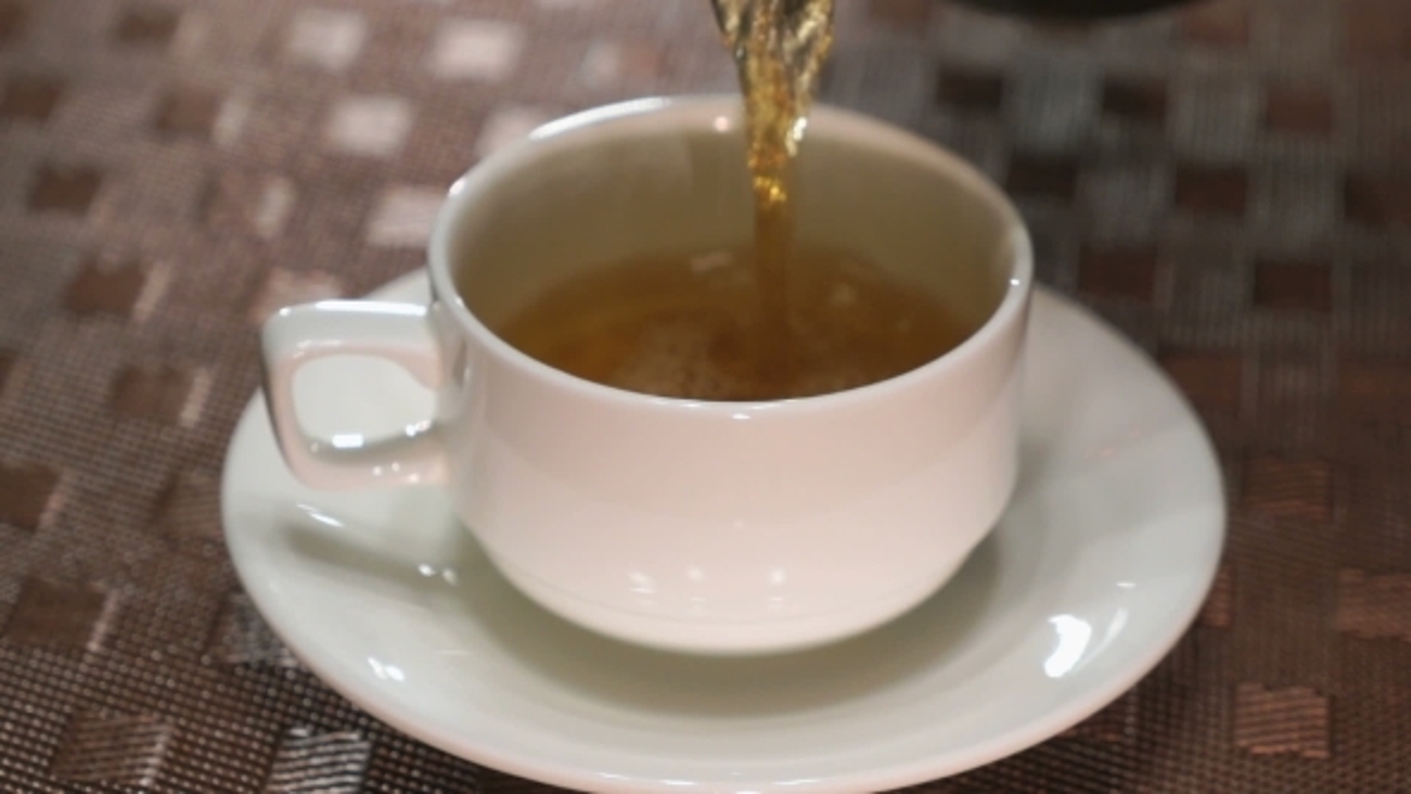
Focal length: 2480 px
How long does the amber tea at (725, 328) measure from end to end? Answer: 7.2cm.
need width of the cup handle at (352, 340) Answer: 2.4cm.
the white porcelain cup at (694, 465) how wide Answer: 9.7cm.
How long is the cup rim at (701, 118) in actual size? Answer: 8.5cm.
